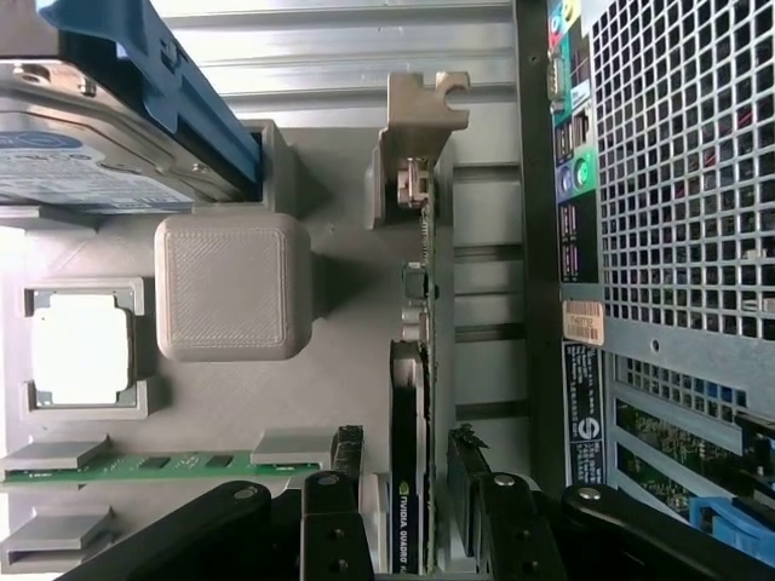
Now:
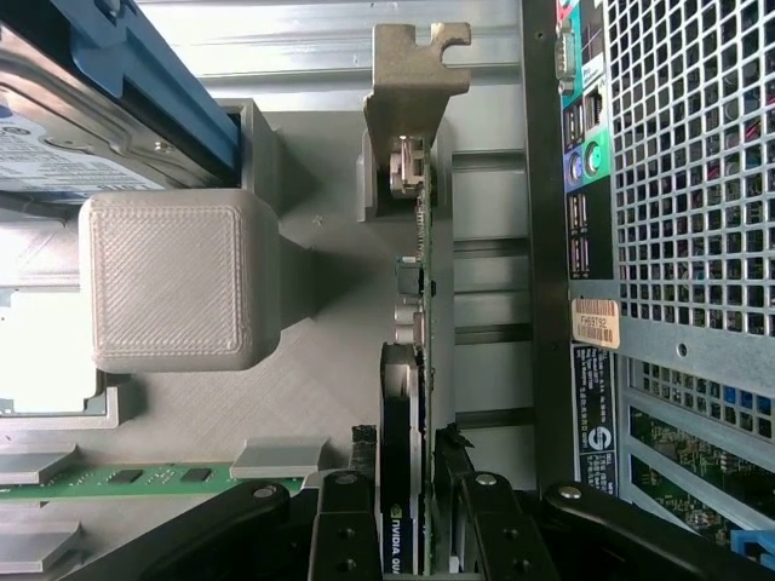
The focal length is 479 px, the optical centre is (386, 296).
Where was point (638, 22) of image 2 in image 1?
[619, 54]
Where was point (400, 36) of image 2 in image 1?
[410, 84]
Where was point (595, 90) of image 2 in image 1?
[582, 111]
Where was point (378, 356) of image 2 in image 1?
[387, 351]
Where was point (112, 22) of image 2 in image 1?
[171, 72]
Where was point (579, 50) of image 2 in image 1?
[568, 74]
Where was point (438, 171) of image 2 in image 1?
[441, 185]
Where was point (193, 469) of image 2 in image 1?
[216, 456]
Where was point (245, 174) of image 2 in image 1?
[265, 188]
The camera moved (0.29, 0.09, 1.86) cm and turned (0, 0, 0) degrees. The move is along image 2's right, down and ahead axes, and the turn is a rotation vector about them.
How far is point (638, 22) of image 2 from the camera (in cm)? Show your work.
Match in image 1: (619, 54)
Lens distortion: small
With the camera's turn undone = (619, 54) rotated by (0, 0, 0) degrees = (619, 54)
Shift in y = 54 - 22 = 32 px
Pixels from centre = 54 - 296 = -242 px
Depth = (focal length · move down - pixels from centre · move ahead) / shift = (479 · 0.09 - (-242) · 1.86) / 32 = (43.11 - (-450.12)) / 32 = 493.23 / 32 = 15.4 cm
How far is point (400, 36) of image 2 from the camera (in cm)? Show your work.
Match in image 1: (410, 84)
Lens distortion: small
With the camera's turn undone = (410, 84) rotated by (0, 0, 0) degrees = (410, 84)
Shift in y = 84 - 36 = 48 px
Pixels from centre = 84 - 296 = -212 px
Depth = (focal length · move down - pixels from centre · move ahead) / shift = (479 · 0.09 - (-212) · 1.86) / 48 = (43.11 - (-394.32)) / 48 = 437.43 / 48 = 9.1 cm
